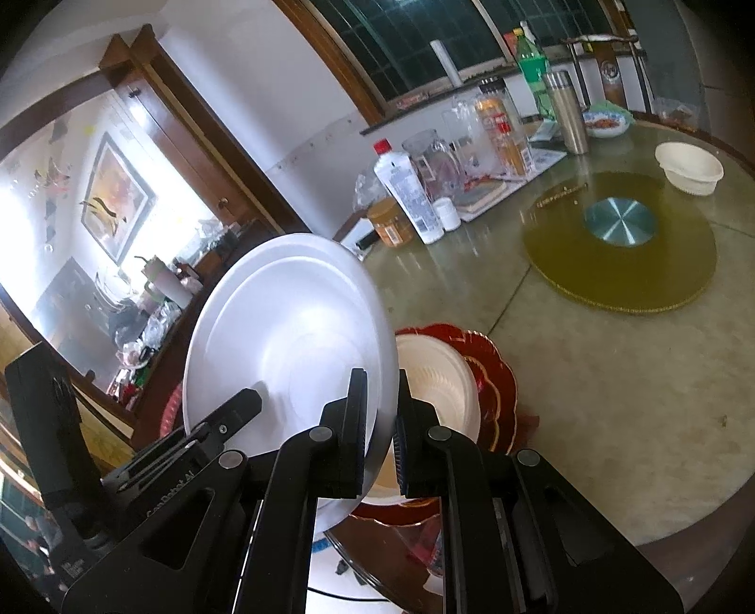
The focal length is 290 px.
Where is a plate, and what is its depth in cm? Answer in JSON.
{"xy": [494, 376], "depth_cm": 23.0}
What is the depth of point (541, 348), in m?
0.283
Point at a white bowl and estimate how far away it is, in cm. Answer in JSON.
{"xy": [297, 314], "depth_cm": 17.4}
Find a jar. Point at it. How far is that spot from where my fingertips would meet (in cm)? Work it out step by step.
Where the fingertips would meet: at (376, 387), depth ≈ 12.9 cm
Jar: at (386, 216), depth ≈ 48.7 cm
Ahead = object depth - fingertip depth = 48.7 - 12.9 = 35.8 cm
Right of the fingertips ≈ 2.1 cm
Down from the fingertips ≈ -19.4 cm
Total distance = sqrt(ahead^2 + right^2 + down^2) = sqrt(35.8^2 + 2.1^2 + (-19.4)^2) = 40.8 cm
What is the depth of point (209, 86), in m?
1.227
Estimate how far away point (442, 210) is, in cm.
46.5
